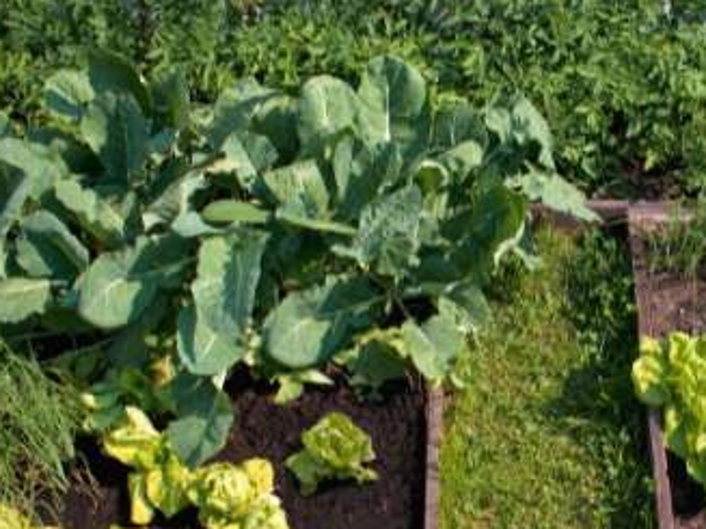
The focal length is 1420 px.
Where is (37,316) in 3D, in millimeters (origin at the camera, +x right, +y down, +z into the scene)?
(-1034, 172, 4813)

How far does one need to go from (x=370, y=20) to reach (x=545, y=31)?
0.69m

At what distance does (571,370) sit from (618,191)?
89 cm

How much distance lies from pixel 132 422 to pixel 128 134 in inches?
37.5

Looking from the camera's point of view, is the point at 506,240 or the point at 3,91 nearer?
the point at 506,240

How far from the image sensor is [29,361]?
4.67m

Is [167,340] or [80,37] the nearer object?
[167,340]

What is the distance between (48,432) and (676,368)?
2.01 metres

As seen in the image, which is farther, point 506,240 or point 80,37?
point 80,37

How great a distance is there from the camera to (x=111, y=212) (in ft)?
15.4

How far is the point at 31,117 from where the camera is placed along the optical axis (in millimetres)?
5581

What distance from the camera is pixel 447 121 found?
4881mm

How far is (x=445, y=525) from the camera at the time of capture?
4484mm

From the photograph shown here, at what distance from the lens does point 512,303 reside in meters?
5.17

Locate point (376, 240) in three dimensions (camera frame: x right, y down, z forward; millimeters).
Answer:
(77, -76, 4547)

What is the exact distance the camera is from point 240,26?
18.6 ft

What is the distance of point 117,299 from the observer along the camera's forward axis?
4.53 meters

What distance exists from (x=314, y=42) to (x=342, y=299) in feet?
4.16

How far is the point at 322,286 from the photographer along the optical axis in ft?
15.2

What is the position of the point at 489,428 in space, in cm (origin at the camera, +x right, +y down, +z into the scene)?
(46, 56, 479)

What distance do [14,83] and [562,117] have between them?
2.12 meters
